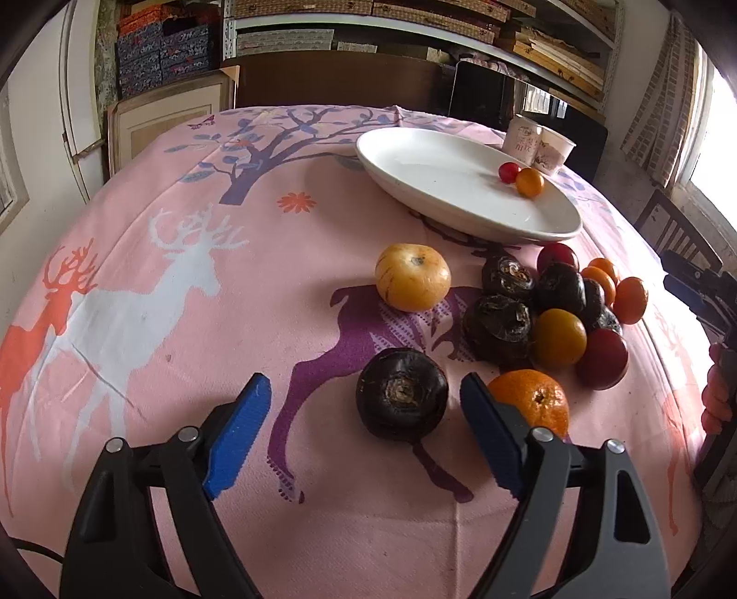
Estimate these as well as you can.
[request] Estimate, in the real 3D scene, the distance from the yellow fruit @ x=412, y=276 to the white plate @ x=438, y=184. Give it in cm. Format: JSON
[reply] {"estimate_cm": 17.7}
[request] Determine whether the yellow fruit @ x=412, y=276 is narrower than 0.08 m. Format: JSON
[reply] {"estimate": true}
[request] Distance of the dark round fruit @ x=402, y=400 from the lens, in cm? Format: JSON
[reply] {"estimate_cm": 11.1}
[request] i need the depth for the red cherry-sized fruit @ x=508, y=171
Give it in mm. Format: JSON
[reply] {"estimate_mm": 301}
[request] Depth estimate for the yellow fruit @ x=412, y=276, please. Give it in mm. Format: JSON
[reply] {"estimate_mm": 145}
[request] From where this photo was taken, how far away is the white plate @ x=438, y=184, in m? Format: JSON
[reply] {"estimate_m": 0.272}
